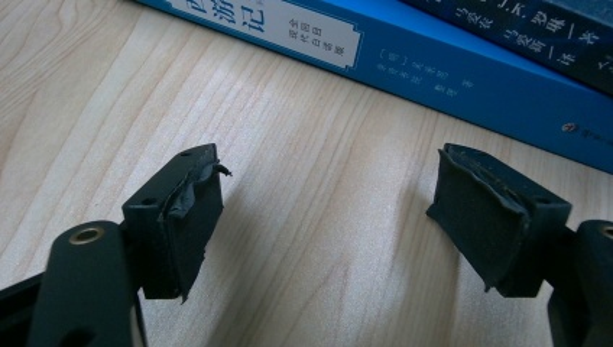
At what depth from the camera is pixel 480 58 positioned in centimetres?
9.4

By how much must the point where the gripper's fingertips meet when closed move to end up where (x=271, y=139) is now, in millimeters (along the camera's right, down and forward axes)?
(-23, -14, 3)

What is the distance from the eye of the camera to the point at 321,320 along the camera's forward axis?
8.9 centimetres

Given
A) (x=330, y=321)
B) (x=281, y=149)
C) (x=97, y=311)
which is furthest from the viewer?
(x=281, y=149)

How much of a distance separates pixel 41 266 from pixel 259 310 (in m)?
0.068

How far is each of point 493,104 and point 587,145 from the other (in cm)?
3.3

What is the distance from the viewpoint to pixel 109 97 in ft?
0.401

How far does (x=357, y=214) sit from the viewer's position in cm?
10.2

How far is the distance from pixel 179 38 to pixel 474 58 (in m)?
0.116

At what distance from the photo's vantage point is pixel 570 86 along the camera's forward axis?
0.292ft

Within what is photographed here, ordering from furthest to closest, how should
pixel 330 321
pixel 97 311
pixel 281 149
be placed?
pixel 281 149
pixel 330 321
pixel 97 311

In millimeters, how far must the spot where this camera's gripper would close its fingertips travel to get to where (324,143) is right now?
13

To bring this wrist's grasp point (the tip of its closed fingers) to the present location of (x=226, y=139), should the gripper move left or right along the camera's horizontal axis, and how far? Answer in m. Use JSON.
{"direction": "left", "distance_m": 0.039}

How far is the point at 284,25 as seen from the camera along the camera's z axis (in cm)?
11.6

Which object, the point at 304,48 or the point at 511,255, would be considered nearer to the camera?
the point at 511,255

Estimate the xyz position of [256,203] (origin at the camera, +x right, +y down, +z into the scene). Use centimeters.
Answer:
(-1.6, 1.0, 10.4)

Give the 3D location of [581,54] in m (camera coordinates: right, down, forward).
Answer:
(0.072, -0.031, 0.082)

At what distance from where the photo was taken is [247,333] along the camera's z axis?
8.8 cm

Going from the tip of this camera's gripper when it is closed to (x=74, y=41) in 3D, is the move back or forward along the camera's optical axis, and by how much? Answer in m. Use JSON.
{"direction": "forward", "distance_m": 0.024}

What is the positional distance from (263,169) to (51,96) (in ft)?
0.300

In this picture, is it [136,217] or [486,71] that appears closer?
[136,217]

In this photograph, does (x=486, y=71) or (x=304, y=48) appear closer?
(x=486, y=71)

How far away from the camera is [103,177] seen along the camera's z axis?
107 millimetres

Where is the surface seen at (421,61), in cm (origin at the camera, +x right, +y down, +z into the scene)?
(3.8, -3.7, 10.4)

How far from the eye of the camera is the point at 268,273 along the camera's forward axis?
0.094 metres

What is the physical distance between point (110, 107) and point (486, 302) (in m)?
0.146
